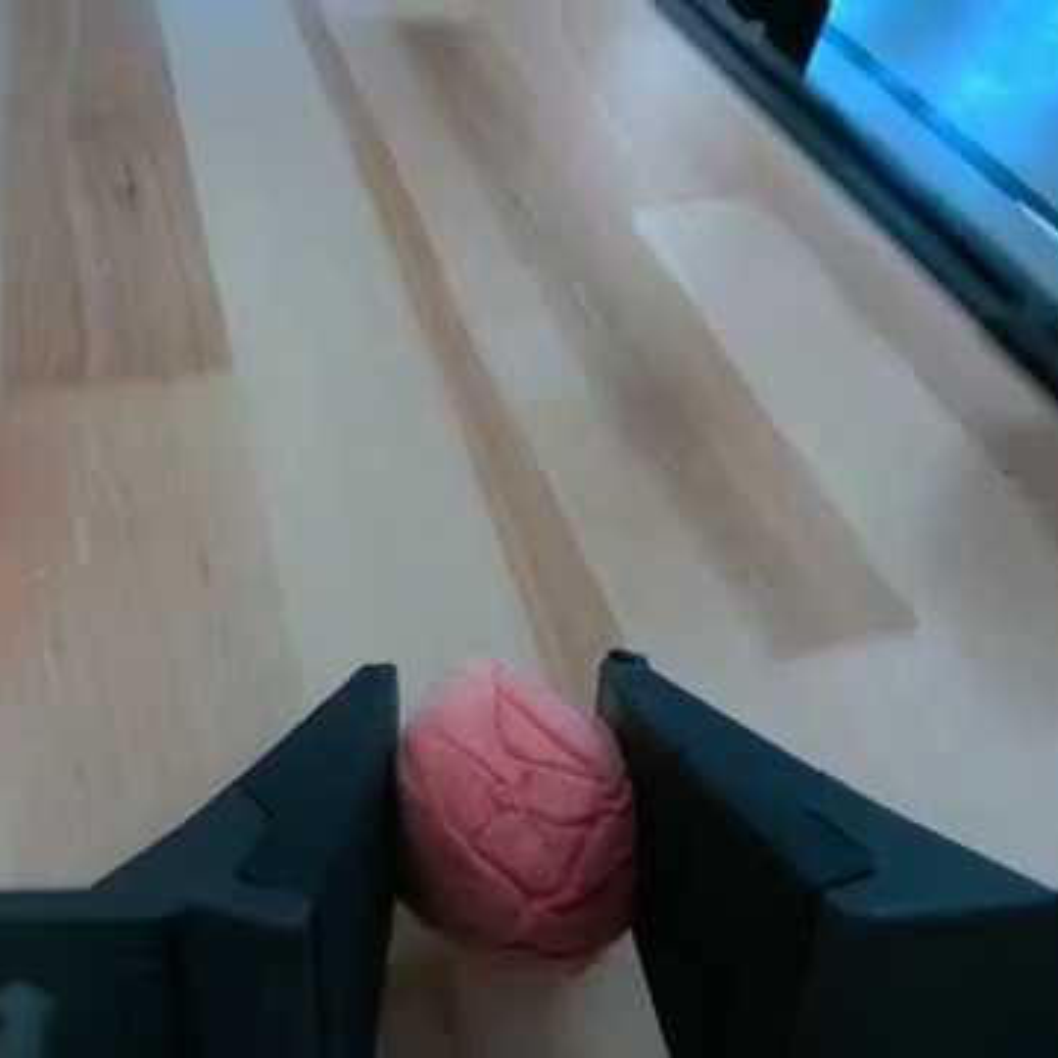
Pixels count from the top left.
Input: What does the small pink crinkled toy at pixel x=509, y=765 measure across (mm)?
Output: A grasp on the small pink crinkled toy at pixel x=509, y=765 requires a jaw opening of about 21 mm.
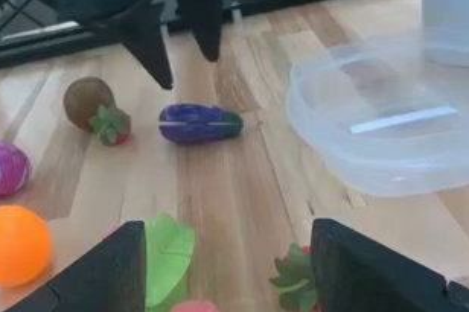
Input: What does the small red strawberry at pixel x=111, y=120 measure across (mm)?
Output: A grasp on the small red strawberry at pixel x=111, y=120 requires a jaw opening of about 36 mm.
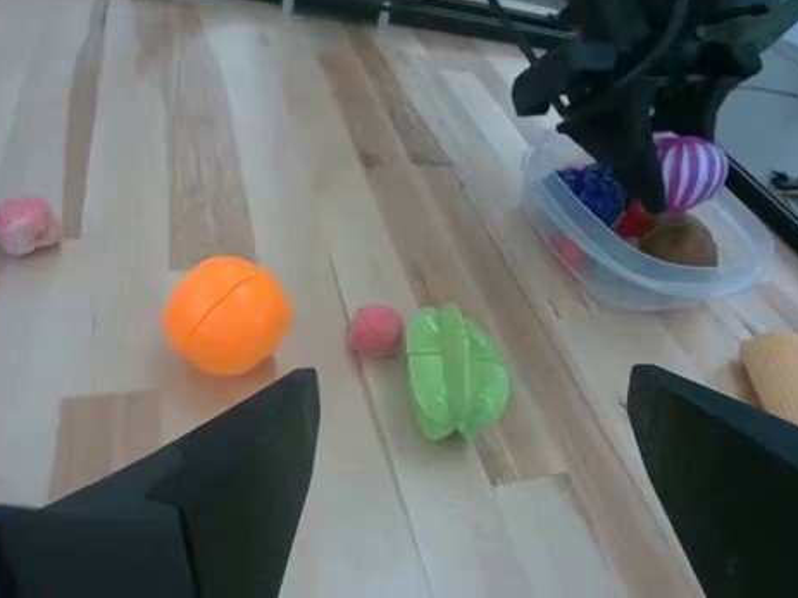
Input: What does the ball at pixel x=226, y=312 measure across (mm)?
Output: A grasp on the ball at pixel x=226, y=312 requires a jaw opening of about 48 mm.
